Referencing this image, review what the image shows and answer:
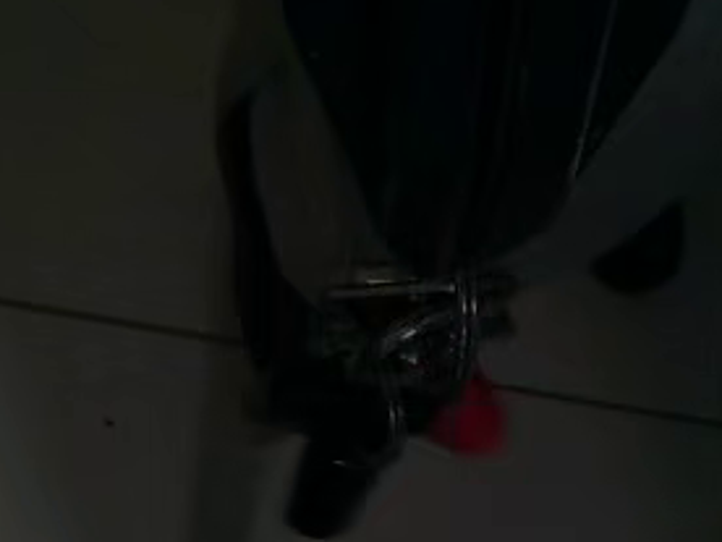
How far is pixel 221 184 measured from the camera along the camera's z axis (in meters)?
0.631

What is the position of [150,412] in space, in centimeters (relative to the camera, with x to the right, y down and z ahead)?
(-12.2, 8.2, 59.8)

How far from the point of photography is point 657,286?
673 mm

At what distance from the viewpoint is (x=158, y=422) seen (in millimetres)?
598

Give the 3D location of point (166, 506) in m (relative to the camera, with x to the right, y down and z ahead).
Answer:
(-0.112, 0.136, 0.589)

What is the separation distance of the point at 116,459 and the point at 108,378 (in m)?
0.047

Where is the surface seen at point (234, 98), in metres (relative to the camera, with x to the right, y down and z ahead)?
(-0.077, -0.102, 0.640)

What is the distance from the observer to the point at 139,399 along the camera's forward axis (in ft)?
1.962

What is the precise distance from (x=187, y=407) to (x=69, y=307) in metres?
0.088

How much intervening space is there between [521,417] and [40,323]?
0.958 feet

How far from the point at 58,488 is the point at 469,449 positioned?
0.766 ft

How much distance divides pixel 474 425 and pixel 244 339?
0.473 ft

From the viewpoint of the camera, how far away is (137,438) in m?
0.594

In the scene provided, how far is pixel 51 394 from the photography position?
589 mm

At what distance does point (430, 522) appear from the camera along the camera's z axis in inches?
24.32

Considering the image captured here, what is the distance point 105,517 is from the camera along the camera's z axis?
1.909 ft

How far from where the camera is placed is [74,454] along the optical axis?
585 millimetres
